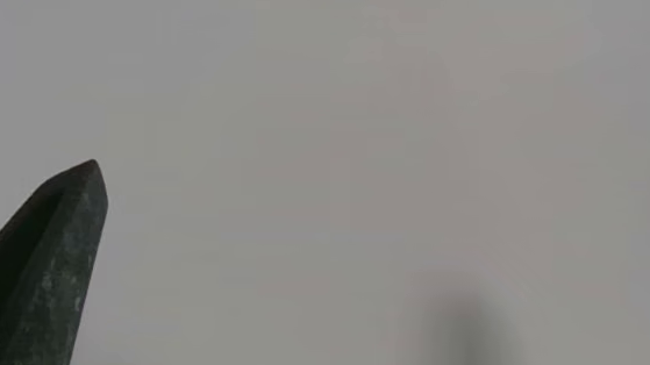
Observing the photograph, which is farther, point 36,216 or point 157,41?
point 157,41

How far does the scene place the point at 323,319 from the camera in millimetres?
184

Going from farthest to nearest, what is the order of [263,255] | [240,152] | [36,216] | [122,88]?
[122,88] > [240,152] > [263,255] > [36,216]

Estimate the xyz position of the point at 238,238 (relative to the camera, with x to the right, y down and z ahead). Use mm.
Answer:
(-23, 15, 201)

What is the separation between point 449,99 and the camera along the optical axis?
8.86 inches

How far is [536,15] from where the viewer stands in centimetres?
24.4

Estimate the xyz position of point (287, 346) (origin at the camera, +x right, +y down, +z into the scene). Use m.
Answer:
(-0.009, 0.040, 0.180)

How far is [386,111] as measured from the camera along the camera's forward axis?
0.736 feet

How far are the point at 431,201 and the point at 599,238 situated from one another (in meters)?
0.04

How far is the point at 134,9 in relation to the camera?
26.7cm

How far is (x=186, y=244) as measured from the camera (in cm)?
20.2

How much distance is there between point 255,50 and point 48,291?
163 mm

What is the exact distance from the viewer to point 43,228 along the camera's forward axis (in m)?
0.10

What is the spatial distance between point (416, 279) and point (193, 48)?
115mm

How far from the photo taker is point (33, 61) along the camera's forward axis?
0.26 metres

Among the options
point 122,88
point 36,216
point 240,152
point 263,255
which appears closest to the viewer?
point 36,216

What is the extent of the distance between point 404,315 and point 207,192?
0.07 m

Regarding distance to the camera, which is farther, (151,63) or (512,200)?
(151,63)

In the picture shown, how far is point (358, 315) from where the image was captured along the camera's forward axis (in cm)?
18.3

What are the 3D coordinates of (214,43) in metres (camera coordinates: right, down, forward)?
(-0.037, -0.046, 0.251)

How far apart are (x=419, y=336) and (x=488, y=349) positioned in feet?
0.05

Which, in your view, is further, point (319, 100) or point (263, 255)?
point (319, 100)

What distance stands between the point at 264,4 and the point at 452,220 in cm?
11.0
